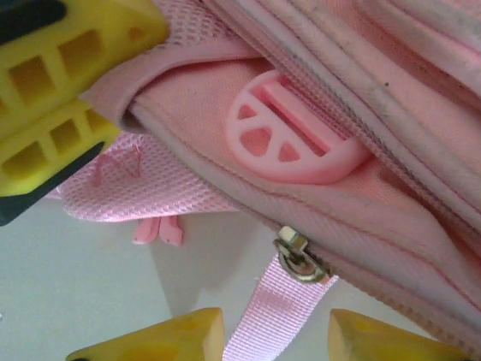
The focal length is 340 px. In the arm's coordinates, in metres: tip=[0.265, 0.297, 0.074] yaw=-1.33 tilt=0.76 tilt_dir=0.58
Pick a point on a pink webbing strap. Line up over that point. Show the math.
Pink webbing strap: pixel (267, 323)
Spot straight below the gripper: (304, 316)
Error right in the picture ≈ -0.014 m
Error up in the picture ≈ -0.003 m
Picture right, in the arm's axes = (cos(yaw), sin(yaw)) = (cos(-1.33), sin(-1.33)) = (0.238, -0.971)
Picture up, in the arm's axes = (-sin(yaw), cos(yaw)) = (0.971, 0.238)
Move = error right × picture right + error up × picture up = -0.014 × (0.238, -0.971) + (-0.003) × (0.971, 0.238) = (-0.006, 0.013) m
Target = tip + move = (0.265, 0.297) + (-0.006, 0.013) = (0.259, 0.310) m
Length of the move = √((-0.006)² + 0.013²) = 0.014 m
Lined up before moving (within 0.02 m)? 0.014 < 0.02, so yes
